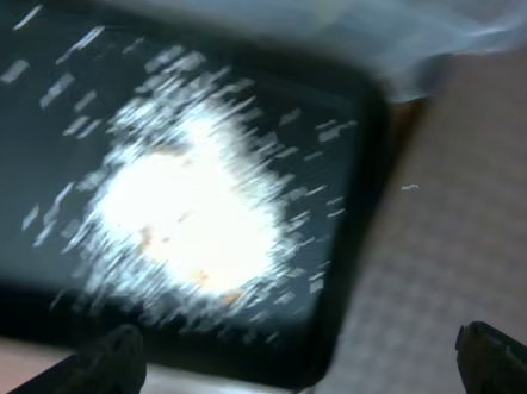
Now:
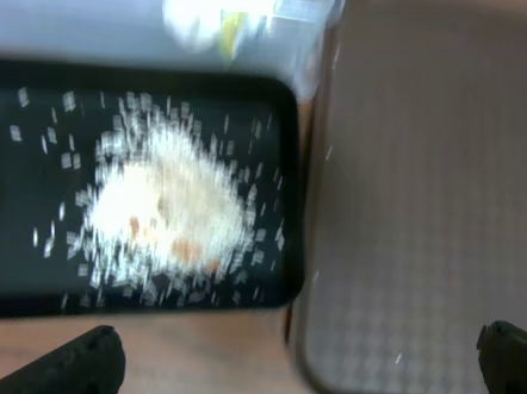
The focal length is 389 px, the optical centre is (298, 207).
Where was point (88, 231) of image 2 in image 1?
[90, 226]
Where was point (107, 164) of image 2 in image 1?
[125, 140]
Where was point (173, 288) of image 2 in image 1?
[179, 312]
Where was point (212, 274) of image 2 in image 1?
[228, 305]
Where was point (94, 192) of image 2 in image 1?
[104, 175]
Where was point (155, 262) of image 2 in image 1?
[164, 278]
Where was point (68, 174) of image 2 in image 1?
[74, 142]
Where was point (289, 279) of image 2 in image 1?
[314, 332]
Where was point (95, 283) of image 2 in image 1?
[91, 289]
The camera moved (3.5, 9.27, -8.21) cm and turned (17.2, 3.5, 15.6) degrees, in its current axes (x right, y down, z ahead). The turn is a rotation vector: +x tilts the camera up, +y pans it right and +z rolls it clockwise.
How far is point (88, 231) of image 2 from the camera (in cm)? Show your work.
Same point in image 1: (90, 226)
Lens distortion: small
Corrected for the turn = (90, 226) rotated by (-17.2, -3.5, -15.6) degrees = (70, 418)
Disparity in y = 418 - 231 = 187 px
Pixels from centre = 418 - 207 = 211 px
Depth = (focal length * move down - pixels from centre * move ahead) / disparity = (389 * 9.27 - 211 * (-8.21)) / 187 = (3606.03 - (-1732.31)) / 187 = 5338.34 / 187 = 28.5 cm
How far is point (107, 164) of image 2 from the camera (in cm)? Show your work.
Same point in image 1: (125, 140)
Lens distortion: small
Corrected for the turn = (125, 140) rotated by (-17.2, -3.5, -15.6) degrees = (98, 311)
Disparity in y = 311 - 164 = 147 px
Pixels from centre = 311 - 207 = 104 px
Depth = (focal length * move down - pixels from centre * move ahead) / disparity = (389 * 9.27 - 104 * (-8.21)) / 147 = (3606.03 - (-853.84)) / 147 = 4459.87 / 147 = 30.3 cm
